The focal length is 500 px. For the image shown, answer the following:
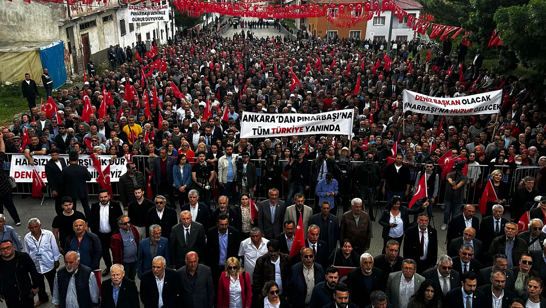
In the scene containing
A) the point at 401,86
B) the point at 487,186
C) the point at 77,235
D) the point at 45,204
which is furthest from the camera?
the point at 401,86

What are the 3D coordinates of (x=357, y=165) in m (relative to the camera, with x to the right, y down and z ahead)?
(1.74, 0.23, 10.25)

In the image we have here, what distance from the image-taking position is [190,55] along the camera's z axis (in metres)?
27.7

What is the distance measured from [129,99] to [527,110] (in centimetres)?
1174

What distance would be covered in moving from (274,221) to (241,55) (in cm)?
2133

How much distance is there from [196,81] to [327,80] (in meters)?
5.09

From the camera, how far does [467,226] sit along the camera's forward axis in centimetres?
759

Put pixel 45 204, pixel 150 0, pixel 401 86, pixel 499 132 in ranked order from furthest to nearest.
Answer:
pixel 150 0, pixel 401 86, pixel 499 132, pixel 45 204

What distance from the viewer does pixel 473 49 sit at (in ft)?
80.3

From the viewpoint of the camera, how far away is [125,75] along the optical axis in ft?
65.5

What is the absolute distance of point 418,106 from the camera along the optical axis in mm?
12258

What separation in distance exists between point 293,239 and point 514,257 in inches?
122

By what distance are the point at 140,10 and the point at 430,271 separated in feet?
90.7

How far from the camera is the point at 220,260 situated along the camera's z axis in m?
7.18

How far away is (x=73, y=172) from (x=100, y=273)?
3.13m

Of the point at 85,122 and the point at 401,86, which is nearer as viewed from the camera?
the point at 85,122

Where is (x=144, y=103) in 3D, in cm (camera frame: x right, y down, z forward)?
(-376, -148, 1462)

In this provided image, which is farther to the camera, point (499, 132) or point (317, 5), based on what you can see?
point (317, 5)

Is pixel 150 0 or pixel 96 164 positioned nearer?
pixel 96 164

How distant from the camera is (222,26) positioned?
74.9 meters

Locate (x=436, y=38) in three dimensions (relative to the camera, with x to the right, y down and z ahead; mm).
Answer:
(9709, -6861, 29500)

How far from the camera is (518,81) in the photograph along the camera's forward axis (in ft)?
55.0

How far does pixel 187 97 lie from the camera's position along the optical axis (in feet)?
55.0
